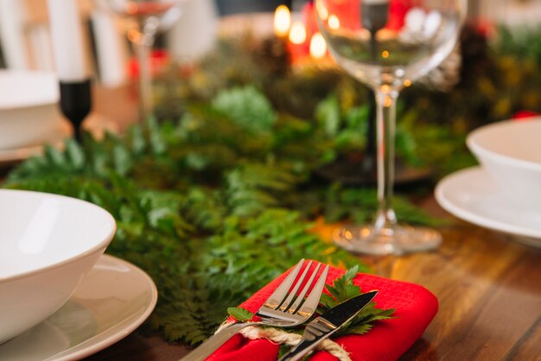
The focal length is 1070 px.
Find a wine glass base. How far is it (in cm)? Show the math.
Position in the image: (386, 240)
Edge pixels: (333, 239), (441, 240)
Apparent size = √((441 - 333)² + (240 - 239)²) = 108 px
Real size ≈ 7.4 cm
Depth = focal length × real size / apparent size = 1070 × 7.4 / 108 = 73.3 cm
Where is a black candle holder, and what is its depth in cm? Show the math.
Position in the image: (76, 103)
Edge pixels: (75, 81), (77, 140)
Apparent size = √((77 - 75)² + (140 - 81)²) = 59 px
Real size ≈ 4.8 cm
Depth = focal length × real size / apparent size = 1070 × 4.8 / 59 = 87.1 cm
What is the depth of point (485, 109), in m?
1.06
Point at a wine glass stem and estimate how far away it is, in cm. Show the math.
Position in the image: (386, 157)
Edge pixels: (385, 229), (386, 86)
Apparent size = √((386 - 385)² + (229 - 86)²) = 143 px
Real size ≈ 9.9 cm
Depth = focal length × real size / apparent size = 1070 × 9.9 / 143 = 74.1 cm
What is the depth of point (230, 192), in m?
0.78
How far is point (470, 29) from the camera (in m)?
1.07
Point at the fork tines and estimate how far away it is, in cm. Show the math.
Position in the image: (292, 288)
Edge pixels: (268, 315), (327, 266)
Apparent size = √((327 - 268)² + (315 - 266)²) = 77 px
Real size ≈ 4.1 cm
Depth = focal length × real size / apparent size = 1070 × 4.1 / 77 = 57.0 cm
